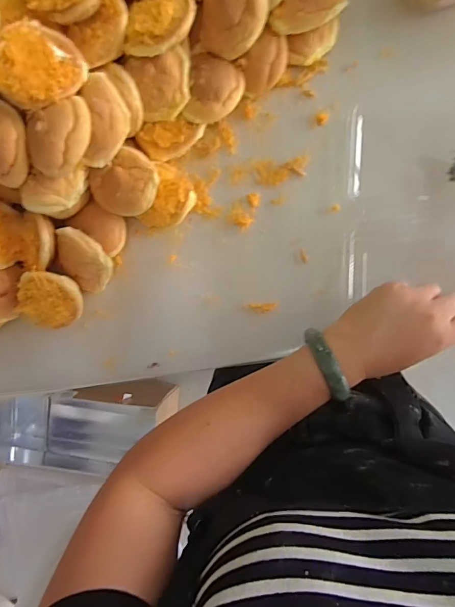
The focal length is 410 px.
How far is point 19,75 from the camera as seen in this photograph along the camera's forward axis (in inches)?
14.75

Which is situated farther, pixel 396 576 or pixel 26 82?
pixel 26 82

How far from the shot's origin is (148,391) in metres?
1.315

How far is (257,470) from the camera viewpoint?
1.158 ft

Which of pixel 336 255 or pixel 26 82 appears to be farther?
pixel 336 255

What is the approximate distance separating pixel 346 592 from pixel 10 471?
4.858ft

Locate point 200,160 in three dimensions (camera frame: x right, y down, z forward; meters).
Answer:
(-0.031, -0.165, 0.471)

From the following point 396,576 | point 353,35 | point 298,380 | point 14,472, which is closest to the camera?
point 396,576

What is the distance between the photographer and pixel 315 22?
39.5 centimetres

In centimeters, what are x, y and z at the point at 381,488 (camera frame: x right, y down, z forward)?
(9.9, 11.9, 26.1)

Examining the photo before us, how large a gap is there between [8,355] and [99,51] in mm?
384

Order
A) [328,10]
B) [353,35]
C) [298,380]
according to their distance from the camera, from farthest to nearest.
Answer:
[353,35] → [328,10] → [298,380]

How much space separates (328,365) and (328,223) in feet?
0.589

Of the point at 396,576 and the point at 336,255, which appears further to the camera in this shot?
the point at 336,255

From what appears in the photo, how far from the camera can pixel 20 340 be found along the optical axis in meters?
0.534

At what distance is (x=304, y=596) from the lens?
0.630 feet

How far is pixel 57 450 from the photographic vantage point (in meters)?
1.587

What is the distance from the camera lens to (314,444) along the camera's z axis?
35.3cm

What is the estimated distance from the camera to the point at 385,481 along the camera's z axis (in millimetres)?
268

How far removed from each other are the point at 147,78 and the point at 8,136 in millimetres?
148

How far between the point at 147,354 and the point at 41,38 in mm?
339

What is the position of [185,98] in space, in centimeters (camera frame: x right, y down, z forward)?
(-4.4, -21.6, 42.8)

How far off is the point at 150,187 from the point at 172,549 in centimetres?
33.8
